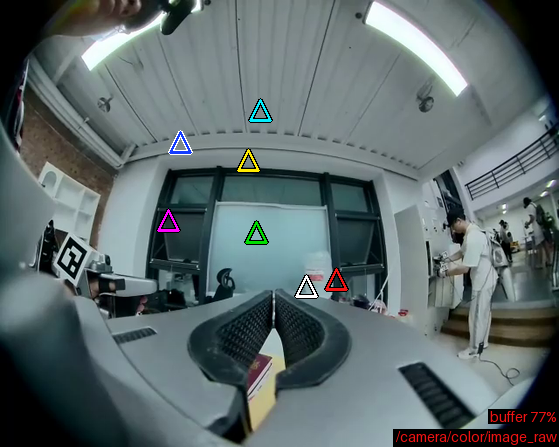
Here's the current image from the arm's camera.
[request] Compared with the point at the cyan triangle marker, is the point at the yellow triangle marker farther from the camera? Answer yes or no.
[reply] yes
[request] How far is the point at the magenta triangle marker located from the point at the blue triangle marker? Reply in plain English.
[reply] Around 1.20 m, point to point.
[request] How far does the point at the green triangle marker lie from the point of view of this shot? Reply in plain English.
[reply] 1.74 m.
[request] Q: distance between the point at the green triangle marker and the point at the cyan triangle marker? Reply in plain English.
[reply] 1.53 m or so.
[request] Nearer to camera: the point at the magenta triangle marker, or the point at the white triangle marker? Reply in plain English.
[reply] It looks like the point at the white triangle marker is nearer.
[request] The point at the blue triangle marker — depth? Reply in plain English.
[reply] 1.52 m from the camera.
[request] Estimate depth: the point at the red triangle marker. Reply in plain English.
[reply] Estimated at 1.55 m.
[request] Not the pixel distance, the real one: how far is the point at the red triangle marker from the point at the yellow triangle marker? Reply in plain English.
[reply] It's about 2.03 m.
